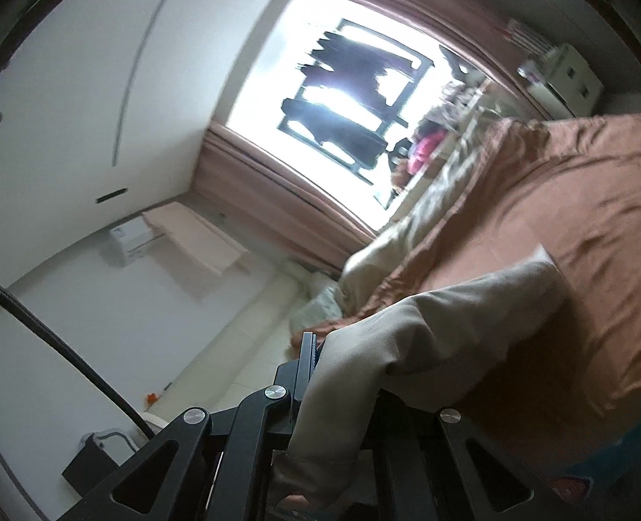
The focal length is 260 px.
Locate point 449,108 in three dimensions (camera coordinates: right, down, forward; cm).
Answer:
(85.8, -103.3, 140.3)

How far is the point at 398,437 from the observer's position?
5.8cm

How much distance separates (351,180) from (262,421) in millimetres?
2723

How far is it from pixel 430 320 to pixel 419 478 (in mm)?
60

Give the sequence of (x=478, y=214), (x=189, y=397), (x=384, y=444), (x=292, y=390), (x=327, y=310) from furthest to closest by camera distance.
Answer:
(x=327, y=310) > (x=189, y=397) > (x=478, y=214) > (x=292, y=390) > (x=384, y=444)

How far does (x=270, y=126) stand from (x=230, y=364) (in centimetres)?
210.6

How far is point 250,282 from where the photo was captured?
2.017 meters

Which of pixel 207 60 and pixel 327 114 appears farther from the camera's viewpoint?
pixel 327 114

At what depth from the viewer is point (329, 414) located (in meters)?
0.065

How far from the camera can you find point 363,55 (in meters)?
1.555

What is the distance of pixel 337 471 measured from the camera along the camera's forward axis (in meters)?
0.060

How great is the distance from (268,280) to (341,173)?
1357mm

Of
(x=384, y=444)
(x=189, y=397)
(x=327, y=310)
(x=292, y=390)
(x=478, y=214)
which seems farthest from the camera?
(x=327, y=310)

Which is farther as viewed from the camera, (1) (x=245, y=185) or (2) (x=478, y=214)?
(1) (x=245, y=185)

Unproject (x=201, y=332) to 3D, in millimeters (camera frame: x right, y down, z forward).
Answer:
(-757, 453, 1516)

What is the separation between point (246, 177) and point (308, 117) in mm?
765

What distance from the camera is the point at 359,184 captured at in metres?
2.612

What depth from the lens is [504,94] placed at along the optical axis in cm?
106.0

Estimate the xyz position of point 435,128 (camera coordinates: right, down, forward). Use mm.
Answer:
(778, -911, 1519)

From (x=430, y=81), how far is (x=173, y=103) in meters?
2.136

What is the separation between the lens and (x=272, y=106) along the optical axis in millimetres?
2174

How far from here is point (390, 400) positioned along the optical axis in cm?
7.6

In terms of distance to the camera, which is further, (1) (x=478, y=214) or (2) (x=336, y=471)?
(1) (x=478, y=214)
